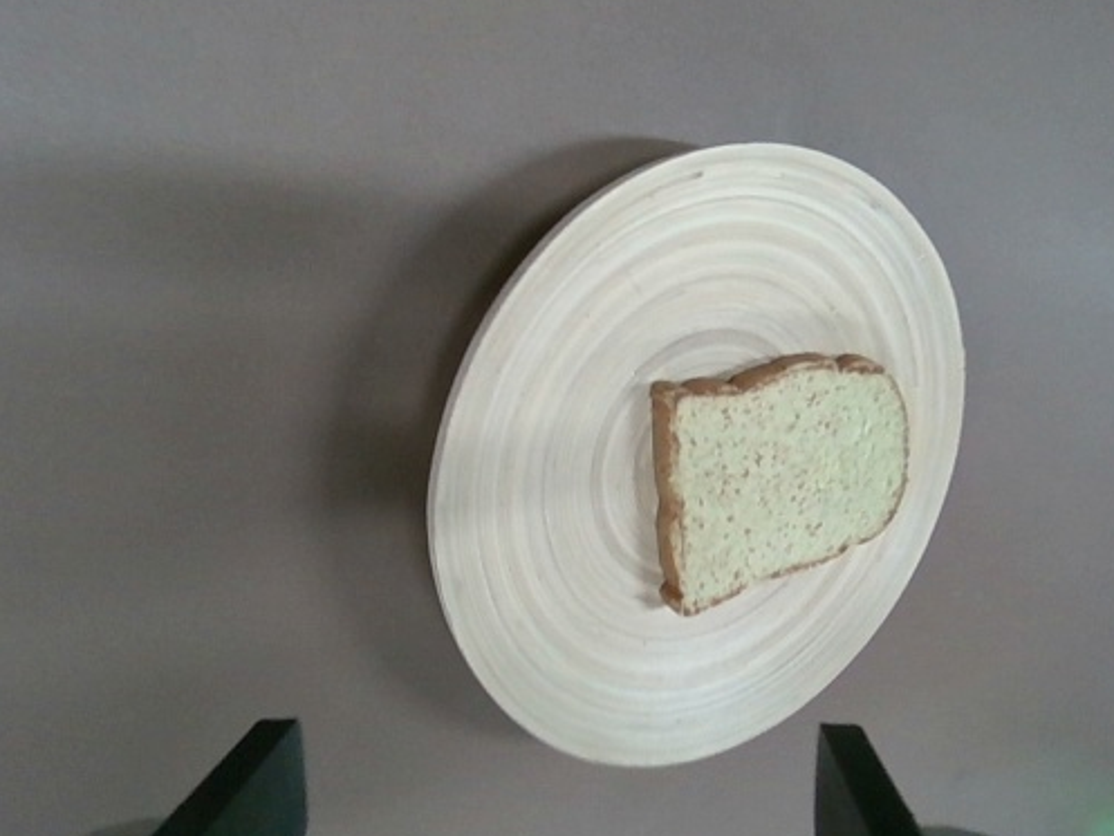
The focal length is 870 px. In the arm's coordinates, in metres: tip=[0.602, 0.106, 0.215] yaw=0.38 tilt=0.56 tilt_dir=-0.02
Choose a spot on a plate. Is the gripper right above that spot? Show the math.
Plate: pixel (561, 482)
Going straight down, the gripper lands at: (312, 467)
Error right in the picture ≈ 0.103 m
Error up in the picture ≈ -0.022 m
Picture right, in the arm's axes = (cos(yaw), sin(yaw)) = (cos(0.38), sin(0.38)) = (0.929, 0.371)
Picture up, in the arm's axes = (-sin(yaw), cos(yaw)) = (-0.371, 0.929)
Move = error right · picture right + error up · picture up = 0.103 · (0.929, 0.371) + (-0.022) · (-0.371, 0.929) = (0.104, 0.018) m
Goal = tip + move = (0.602, 0.106) + (0.104, 0.018) = (0.706, 0.124) m
Length of the move = √(0.104² + 0.018²) = 0.106 m
Lined up (within 0.02 m)? 0.106 ≥ 0.02, so no
